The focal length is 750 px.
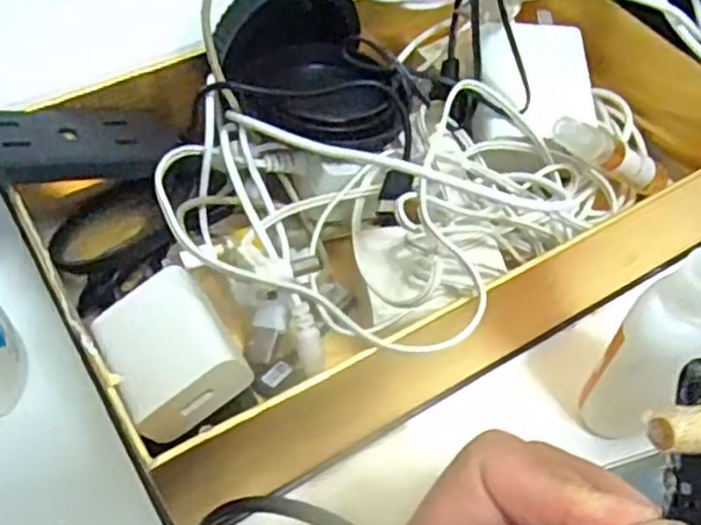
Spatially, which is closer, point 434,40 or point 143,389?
point 143,389

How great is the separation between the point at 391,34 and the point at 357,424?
0.609ft

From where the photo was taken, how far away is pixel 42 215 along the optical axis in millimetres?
299

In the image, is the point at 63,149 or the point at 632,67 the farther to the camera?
the point at 632,67

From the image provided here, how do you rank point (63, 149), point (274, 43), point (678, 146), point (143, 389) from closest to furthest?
point (143, 389) → point (63, 149) → point (274, 43) → point (678, 146)

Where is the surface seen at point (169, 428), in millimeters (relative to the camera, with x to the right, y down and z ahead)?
(-56, 51, 233)

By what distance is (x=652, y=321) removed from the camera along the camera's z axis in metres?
0.210

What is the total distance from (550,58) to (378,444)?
0.172 metres

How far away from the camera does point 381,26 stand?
34.6 centimetres

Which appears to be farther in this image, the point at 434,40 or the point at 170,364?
the point at 434,40

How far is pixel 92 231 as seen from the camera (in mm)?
299

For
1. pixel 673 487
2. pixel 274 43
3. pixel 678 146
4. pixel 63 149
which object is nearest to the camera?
pixel 673 487

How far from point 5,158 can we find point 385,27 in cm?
18.1

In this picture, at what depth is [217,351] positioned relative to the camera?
23.2 cm

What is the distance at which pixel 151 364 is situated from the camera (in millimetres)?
235

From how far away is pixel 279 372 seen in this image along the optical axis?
258 millimetres

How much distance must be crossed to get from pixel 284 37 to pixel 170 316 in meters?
0.115

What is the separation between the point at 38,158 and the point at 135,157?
33 millimetres

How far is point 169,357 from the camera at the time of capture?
0.771 feet

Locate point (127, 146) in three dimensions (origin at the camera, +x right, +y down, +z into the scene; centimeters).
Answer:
(-7.9, -4.1, 26.9)

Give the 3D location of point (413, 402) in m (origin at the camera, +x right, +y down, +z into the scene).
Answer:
(0.022, 0.049, 0.262)

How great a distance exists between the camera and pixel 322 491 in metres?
0.246

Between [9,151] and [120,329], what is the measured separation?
0.066 m
